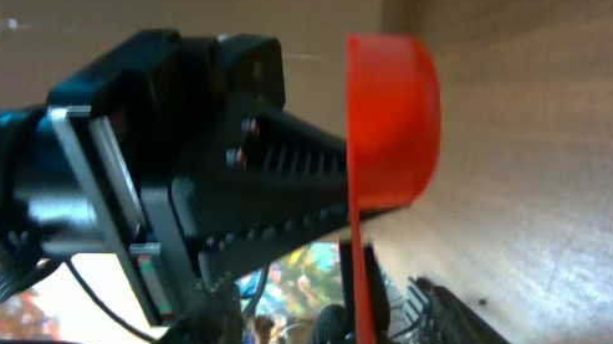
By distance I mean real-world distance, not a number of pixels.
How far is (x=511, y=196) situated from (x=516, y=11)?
185mm

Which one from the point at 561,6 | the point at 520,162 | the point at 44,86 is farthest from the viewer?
the point at 44,86

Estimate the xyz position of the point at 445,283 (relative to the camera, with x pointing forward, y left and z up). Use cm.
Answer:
(50.4, -17.7, -14.2)

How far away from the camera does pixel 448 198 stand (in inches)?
20.07

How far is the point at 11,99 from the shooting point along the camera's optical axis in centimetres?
83.5

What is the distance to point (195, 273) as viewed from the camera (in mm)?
139

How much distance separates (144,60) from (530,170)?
0.338 metres

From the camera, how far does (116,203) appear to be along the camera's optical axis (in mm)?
128

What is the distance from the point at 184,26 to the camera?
0.838m

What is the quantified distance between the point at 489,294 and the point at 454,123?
21.0cm

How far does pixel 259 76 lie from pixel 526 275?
0.301 m

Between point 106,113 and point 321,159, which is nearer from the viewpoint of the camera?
point 106,113

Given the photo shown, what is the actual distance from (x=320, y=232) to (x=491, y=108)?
349mm

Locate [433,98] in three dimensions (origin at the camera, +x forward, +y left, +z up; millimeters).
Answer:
(114, -37, 21)

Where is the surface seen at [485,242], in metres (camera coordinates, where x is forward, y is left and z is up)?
(0.420, -0.192, -0.076)

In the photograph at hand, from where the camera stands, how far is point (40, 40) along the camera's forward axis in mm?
824

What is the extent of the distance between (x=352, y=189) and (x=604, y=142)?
257 mm

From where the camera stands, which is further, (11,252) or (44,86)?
(44,86)

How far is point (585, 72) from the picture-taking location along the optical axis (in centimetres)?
29.1

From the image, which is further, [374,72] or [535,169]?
[535,169]

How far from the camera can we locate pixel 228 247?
13.4 centimetres

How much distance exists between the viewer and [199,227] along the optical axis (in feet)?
0.419

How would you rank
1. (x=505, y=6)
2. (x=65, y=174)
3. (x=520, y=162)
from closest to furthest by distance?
(x=65, y=174) → (x=520, y=162) → (x=505, y=6)
